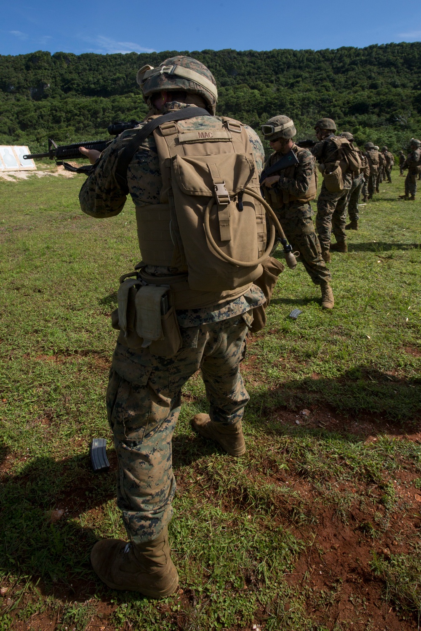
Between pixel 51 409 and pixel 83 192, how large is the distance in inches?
72.4

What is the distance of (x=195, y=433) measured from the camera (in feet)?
8.64

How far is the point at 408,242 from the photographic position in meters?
7.28

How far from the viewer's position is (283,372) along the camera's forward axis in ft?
10.8

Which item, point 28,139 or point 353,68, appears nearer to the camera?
point 28,139

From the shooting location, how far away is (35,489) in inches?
87.1

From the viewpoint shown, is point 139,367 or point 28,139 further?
point 28,139

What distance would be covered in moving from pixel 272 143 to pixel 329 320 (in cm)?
215

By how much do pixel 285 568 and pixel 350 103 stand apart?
5867 centimetres

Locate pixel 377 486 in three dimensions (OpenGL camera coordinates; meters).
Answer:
(0.98, -1.01, -2.18)

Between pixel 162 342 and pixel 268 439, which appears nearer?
pixel 162 342

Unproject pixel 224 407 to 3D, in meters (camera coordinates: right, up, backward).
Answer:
(0.08, -0.52, -2.10)

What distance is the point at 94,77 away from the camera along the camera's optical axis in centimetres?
6769

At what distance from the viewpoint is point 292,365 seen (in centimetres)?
339

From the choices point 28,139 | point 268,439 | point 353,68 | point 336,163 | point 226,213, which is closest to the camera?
point 226,213

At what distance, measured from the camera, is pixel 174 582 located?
1.70m

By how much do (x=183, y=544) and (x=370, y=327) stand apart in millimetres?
2937

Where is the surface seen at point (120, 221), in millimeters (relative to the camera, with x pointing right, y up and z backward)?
(-2261, 2366, -9289)

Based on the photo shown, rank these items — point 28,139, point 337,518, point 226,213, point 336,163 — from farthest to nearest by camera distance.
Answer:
1. point 28,139
2. point 336,163
3. point 337,518
4. point 226,213

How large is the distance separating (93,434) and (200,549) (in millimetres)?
1116

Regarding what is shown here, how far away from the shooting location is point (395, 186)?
16328mm

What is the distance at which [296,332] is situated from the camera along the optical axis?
12.8 ft

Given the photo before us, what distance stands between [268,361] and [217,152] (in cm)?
234
